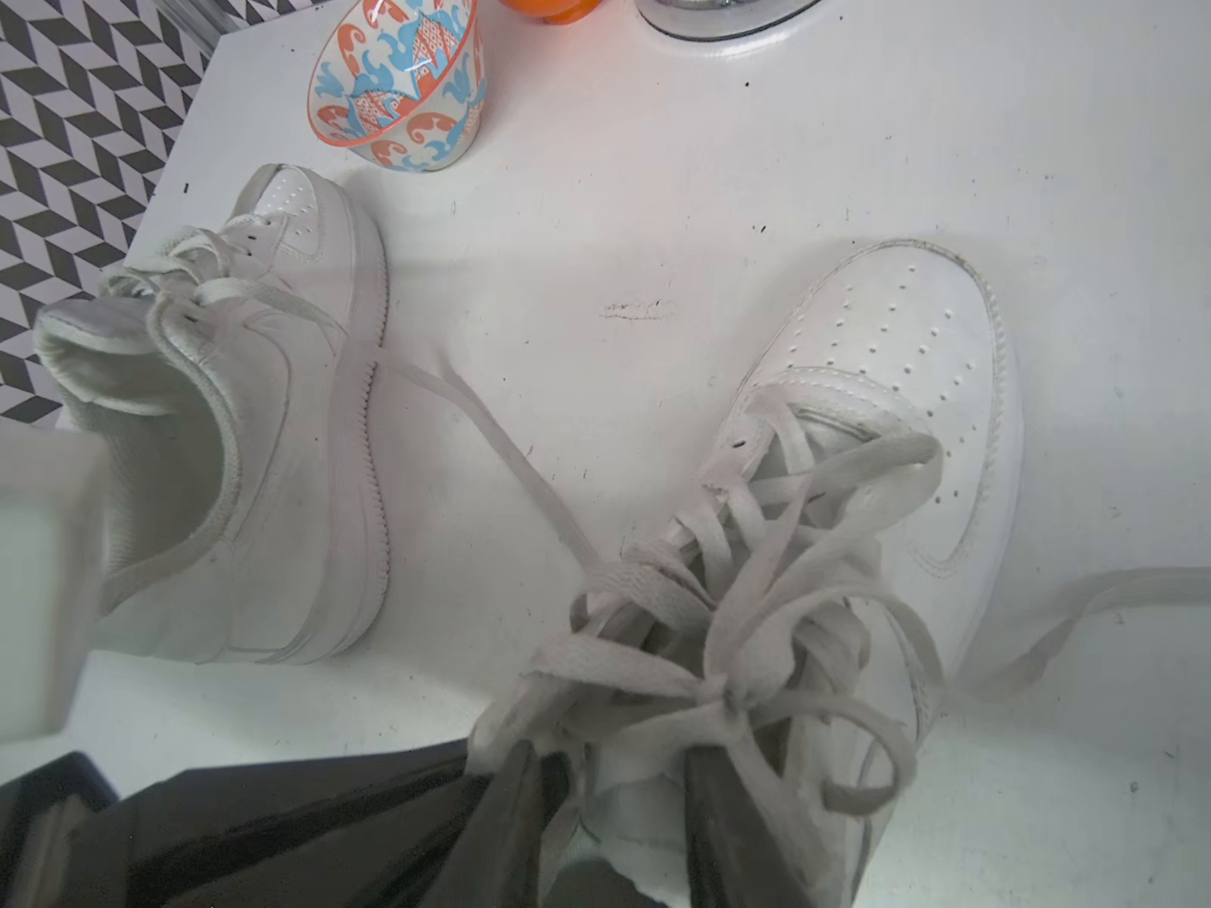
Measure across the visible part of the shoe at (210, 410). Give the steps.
True size ≈ 17.8 cm
Edges: (210, 233), (212, 659)
Apparent size = sqrt((212 - 210)^2 + (659 - 233)^2) = 426 px
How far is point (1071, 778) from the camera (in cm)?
15.4
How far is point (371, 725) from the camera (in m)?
0.239
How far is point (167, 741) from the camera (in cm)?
28.1
